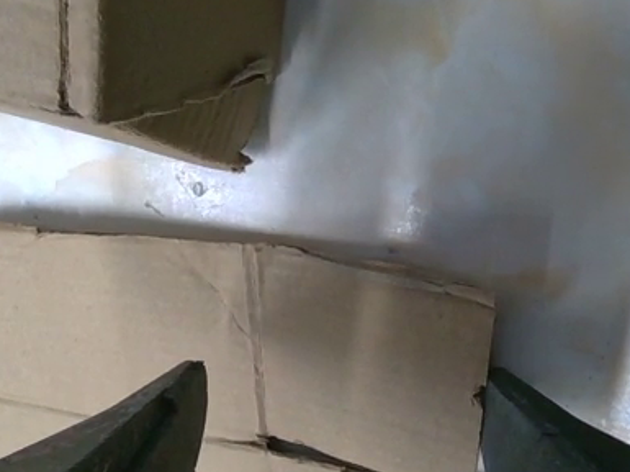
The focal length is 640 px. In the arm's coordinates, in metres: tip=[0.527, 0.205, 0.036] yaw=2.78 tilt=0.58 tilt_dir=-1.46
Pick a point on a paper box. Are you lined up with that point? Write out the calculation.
Paper box: at (72, 320)
Spot straight below the gripper: (345, 362)
Offset right in the image ≈ -0.080 m
Offset up in the image ≈ 0.001 m
Image right, in the arm's axes = (cos(yaw), sin(yaw)) = (cos(2.78), sin(2.78)) = (-0.935, 0.354)
Image up, in the arm's axes = (-sin(yaw), cos(yaw)) = (-0.354, -0.935)
Move = offset right × image right + offset up × image up = -0.080 × (-0.935, 0.354) + 0.001 × (-0.354, -0.935) = (0.074, -0.029) m
Target = tip + move = (0.527, 0.205) + (0.074, -0.029) = (0.601, 0.176) m
Length of the move = √(0.074² + (-0.029)²) = 0.079 m
Lined up (within 0.02 m)? 0.079 ≥ 0.02, so no
